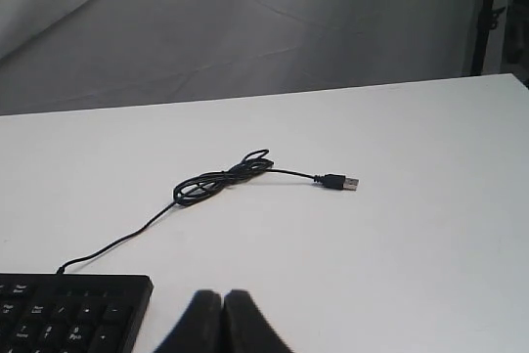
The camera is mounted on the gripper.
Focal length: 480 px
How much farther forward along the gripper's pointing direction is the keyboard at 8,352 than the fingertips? ~0.171 meters.
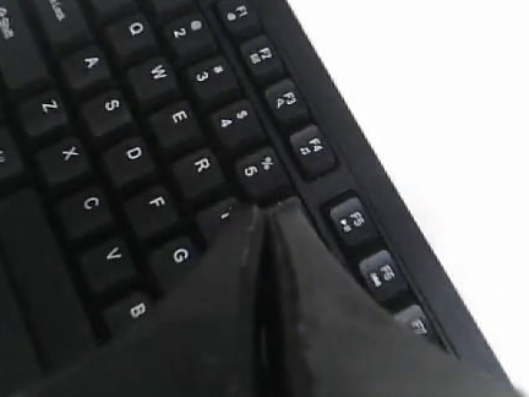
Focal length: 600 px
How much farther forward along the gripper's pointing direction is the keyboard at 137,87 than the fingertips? ~0.098 meters.
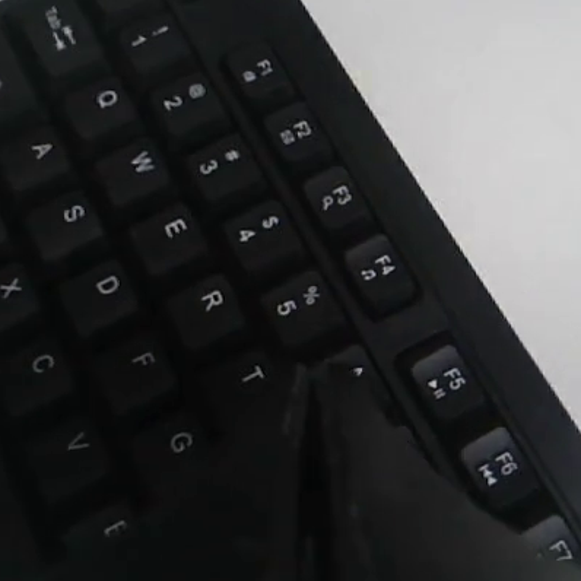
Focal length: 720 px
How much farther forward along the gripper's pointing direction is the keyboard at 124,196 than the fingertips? ~0.058 meters.
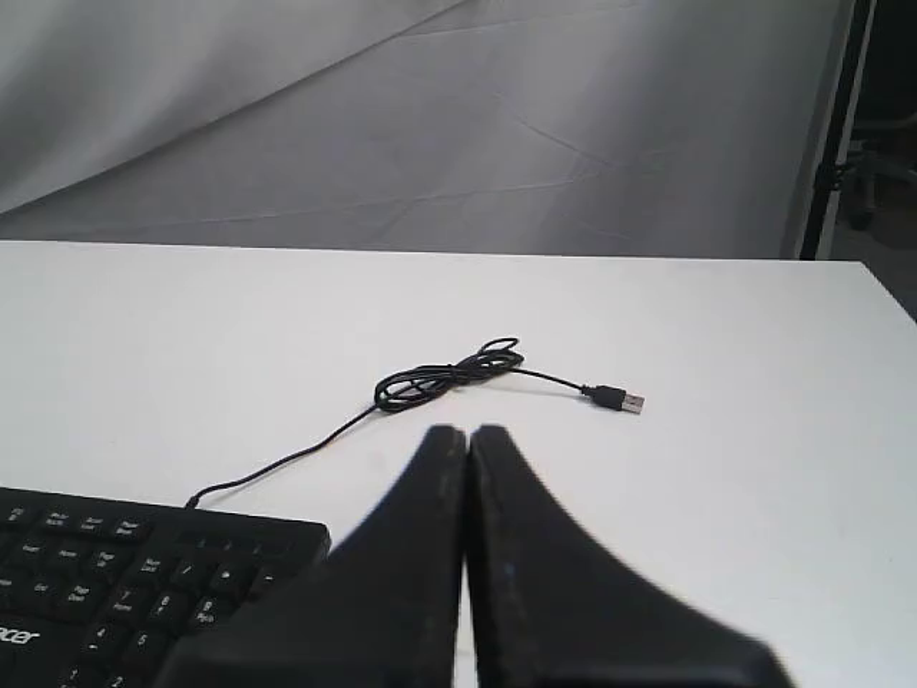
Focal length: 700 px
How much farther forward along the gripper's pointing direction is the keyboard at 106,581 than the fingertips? ~0.166 meters.
